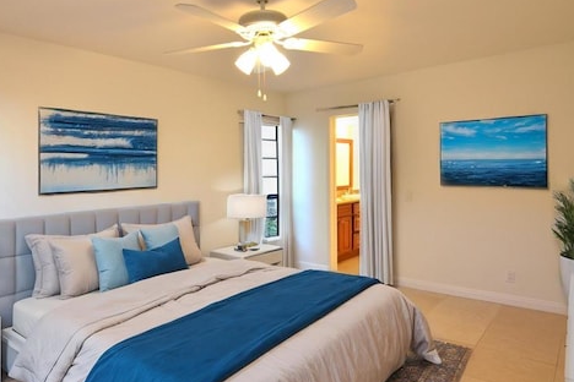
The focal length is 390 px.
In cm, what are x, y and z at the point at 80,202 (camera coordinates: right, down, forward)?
(-186, 11, 342)

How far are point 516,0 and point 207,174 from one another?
3.27 metres

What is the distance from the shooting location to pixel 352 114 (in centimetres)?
527

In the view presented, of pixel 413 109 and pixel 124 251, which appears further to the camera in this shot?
pixel 413 109

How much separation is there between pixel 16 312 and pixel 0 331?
5.7 inches

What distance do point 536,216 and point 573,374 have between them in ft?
10.3

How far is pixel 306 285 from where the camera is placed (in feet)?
9.25

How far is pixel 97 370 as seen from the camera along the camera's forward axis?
1.79 meters

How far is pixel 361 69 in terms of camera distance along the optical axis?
4.57 meters

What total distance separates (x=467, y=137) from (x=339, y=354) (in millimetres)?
3255

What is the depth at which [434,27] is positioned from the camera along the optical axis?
10.8 ft

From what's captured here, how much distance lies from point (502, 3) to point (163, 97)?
10.1 ft

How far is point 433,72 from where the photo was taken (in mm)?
4638

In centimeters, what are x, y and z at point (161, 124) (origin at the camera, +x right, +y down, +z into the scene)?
(-134, -70, 413)

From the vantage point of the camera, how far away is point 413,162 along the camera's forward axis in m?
4.85

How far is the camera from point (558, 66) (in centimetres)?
394

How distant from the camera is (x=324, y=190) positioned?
18.3 feet

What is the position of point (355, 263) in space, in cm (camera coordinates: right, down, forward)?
(109, 119, 643)

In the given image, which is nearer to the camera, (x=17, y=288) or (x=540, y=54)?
(x=17, y=288)

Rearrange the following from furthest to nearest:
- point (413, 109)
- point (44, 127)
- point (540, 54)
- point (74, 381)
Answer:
point (413, 109) → point (540, 54) → point (44, 127) → point (74, 381)

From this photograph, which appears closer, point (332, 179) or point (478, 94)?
point (478, 94)

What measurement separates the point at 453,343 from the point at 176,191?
3.05m

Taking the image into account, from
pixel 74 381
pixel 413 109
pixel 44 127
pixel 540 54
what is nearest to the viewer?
pixel 74 381
